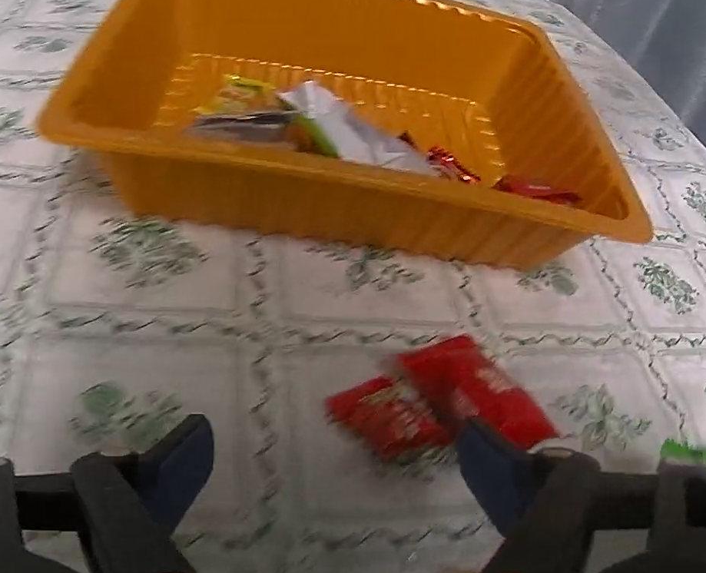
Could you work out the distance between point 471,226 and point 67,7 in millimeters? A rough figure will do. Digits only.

360

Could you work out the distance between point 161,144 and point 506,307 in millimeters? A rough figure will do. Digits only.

175

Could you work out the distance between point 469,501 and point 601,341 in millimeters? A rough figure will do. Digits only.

123

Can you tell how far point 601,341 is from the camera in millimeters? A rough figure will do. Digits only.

274

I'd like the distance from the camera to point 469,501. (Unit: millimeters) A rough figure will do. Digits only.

200

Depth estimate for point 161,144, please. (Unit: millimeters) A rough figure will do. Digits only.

196

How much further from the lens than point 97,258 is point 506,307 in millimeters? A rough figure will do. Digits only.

41

